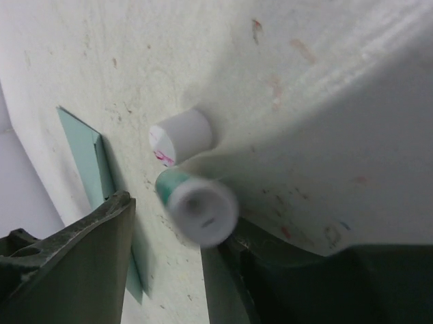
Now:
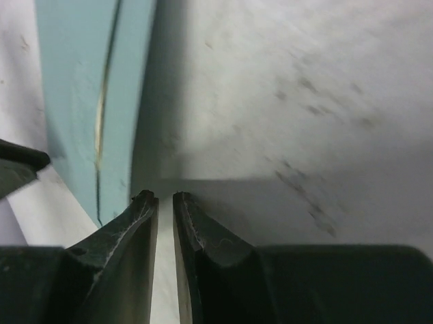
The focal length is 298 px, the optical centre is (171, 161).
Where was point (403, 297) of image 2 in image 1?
on the gripper
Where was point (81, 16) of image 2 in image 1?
[90, 160]
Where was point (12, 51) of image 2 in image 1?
[72, 178]
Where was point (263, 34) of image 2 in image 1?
[135, 165]
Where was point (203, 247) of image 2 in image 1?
on the gripper
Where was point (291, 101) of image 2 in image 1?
[151, 189]
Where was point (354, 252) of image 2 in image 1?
on the gripper
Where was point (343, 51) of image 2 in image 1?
[151, 169]
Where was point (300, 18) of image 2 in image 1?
[139, 159]
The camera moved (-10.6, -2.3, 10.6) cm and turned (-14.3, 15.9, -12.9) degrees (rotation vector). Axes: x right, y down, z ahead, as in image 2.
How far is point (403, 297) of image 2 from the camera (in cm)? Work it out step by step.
In image 1: it moves with the camera, so can't triangulate
Depth by eye ~ 3.0 cm
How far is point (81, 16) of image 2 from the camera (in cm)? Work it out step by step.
In image 1: (90, 160)
Lens distortion: small
With the camera's turn undone = (90, 160) rotated by (14.3, -15.9, 12.9) degrees = (-3, 47)
Disparity in x = -3 - 81 = -84 px
Pixels from centre = -3 - 171 = -174 px
Depth = (focal length * move right - pixels from centre * move ahead) / disparity = (298 * (-10.6) - (-174) * 10.6) / (-84) = (-3158.8 - (-1844.4)) / (-84) = -1314.4 / (-84) = 15.6 cm
